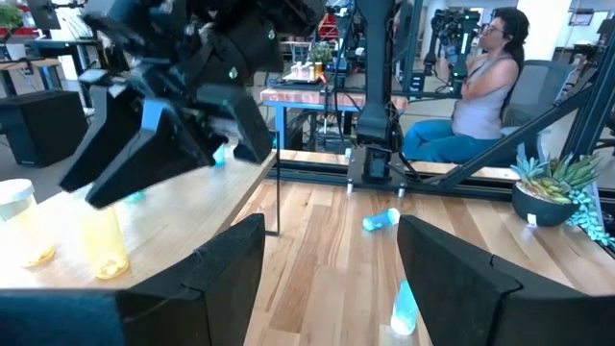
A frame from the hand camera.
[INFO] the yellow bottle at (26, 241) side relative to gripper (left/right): left
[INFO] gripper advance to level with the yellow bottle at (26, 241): 10.1 centimeters
